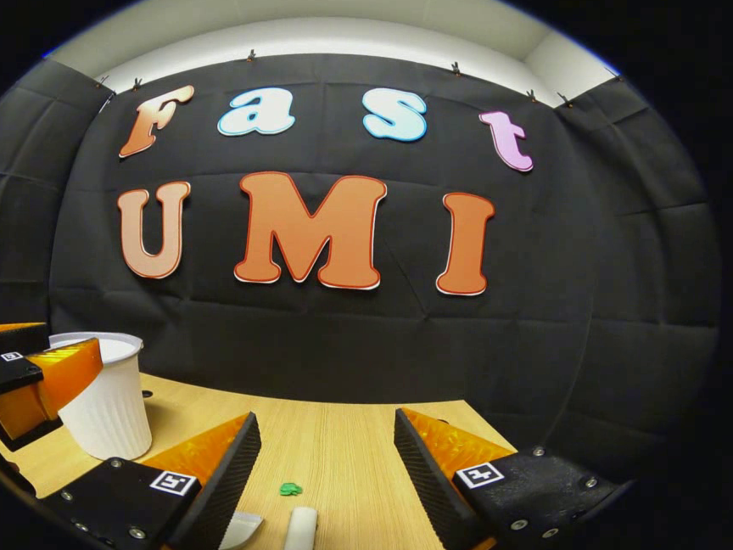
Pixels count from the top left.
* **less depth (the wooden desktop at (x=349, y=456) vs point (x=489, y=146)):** the wooden desktop at (x=349, y=456)
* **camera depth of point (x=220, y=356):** 23.7 inches
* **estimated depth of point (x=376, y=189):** 24.7 inches
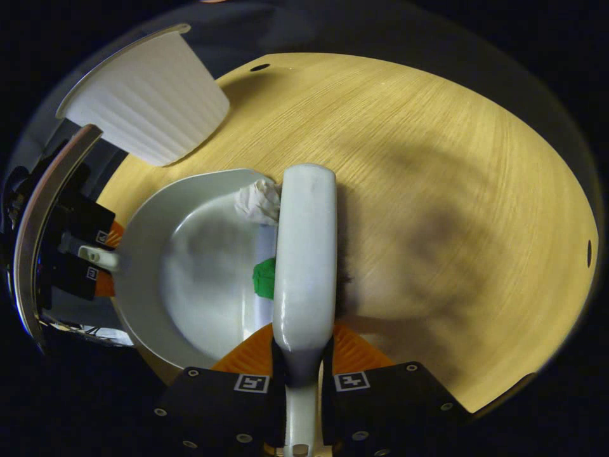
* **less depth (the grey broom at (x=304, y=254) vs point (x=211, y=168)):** the grey broom at (x=304, y=254)
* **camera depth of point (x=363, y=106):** 8.5 inches
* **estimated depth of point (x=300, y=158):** 8.1 inches
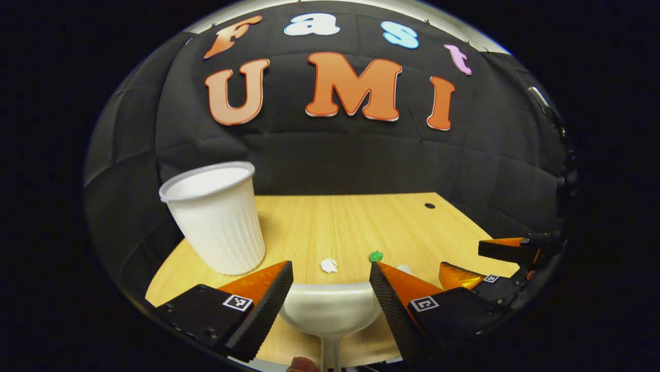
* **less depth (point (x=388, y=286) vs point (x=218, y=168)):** point (x=388, y=286)
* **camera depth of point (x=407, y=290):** 3.0 inches
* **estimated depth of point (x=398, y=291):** 3.1 inches
